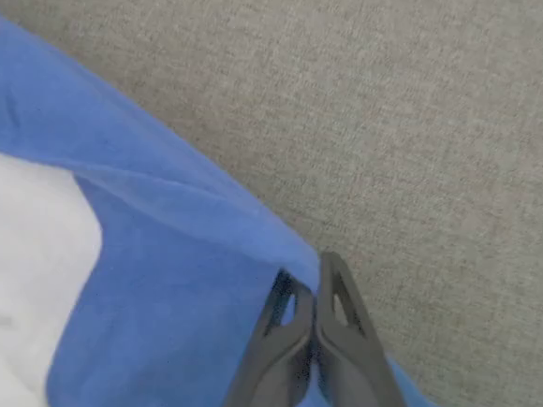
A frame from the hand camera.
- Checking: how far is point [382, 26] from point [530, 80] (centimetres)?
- 6.1 cm
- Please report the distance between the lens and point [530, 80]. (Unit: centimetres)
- About 16.9 cm from the camera.
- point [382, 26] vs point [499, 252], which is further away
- Point [382, 26].
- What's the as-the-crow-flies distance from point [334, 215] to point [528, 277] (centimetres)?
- 6.9 cm or so.
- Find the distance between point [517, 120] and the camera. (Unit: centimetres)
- Approximately 16.5 cm.
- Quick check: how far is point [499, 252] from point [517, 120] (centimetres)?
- They're about 5.2 cm apart.
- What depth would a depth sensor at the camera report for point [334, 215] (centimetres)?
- Somewhere near 15.8 cm.
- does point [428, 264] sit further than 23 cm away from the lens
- No
